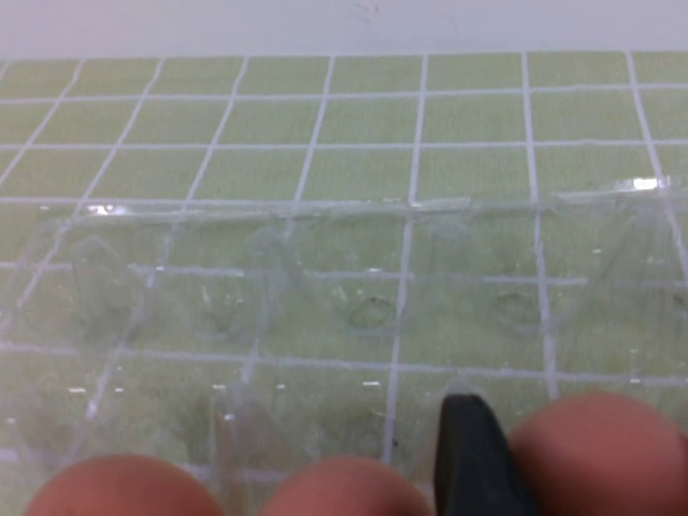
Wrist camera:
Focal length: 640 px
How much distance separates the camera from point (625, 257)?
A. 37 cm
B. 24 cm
B
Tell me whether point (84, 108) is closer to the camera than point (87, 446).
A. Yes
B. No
B
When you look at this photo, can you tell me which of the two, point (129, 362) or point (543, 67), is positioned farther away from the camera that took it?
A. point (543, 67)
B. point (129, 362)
A
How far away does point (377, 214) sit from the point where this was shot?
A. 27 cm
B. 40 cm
A
